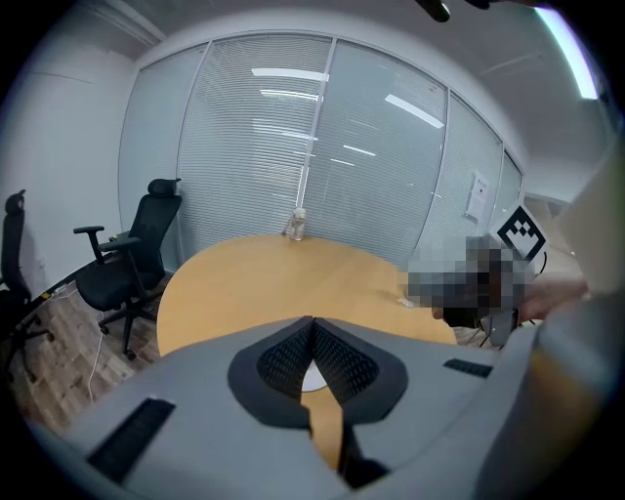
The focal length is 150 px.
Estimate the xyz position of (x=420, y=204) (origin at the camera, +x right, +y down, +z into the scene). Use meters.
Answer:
(0.856, -0.356, 0.991)

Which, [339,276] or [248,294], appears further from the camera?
[339,276]

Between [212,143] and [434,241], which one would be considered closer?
[212,143]

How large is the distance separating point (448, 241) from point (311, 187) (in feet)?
4.46

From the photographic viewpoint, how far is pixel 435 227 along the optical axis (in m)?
1.05

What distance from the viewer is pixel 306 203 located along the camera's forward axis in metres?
0.98

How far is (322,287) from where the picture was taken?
45.2cm

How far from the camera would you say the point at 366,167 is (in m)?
0.90

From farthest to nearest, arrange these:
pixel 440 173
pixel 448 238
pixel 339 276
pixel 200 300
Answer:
pixel 448 238 > pixel 440 173 > pixel 339 276 > pixel 200 300

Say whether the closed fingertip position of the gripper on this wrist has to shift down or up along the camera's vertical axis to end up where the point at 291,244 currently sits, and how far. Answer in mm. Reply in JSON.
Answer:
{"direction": "up", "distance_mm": 78}

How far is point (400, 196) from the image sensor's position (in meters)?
0.97

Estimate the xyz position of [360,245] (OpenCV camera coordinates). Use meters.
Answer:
(0.371, -0.029, 1.098)

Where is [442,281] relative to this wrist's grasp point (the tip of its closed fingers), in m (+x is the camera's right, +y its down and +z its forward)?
(0.144, -0.016, 0.027)

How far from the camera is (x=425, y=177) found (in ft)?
3.00

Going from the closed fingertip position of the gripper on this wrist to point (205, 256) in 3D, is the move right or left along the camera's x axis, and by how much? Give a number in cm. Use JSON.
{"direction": "left", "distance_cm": 39.8}

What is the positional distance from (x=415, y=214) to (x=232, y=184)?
54.99 inches

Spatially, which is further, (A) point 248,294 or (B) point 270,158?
(B) point 270,158

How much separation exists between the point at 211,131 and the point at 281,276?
115.6cm

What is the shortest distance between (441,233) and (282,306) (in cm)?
147.0

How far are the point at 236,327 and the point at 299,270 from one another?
29.5cm

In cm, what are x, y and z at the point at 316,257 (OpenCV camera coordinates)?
(2.0, 3.6, 66.3)

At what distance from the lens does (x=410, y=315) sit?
0.38 metres

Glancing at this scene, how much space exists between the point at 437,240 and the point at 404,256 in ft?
1.19

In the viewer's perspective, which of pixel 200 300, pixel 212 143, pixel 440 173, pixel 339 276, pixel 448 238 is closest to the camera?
pixel 200 300

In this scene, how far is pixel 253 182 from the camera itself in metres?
0.92

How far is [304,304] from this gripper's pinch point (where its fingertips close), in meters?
0.28

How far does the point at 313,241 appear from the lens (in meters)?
0.86
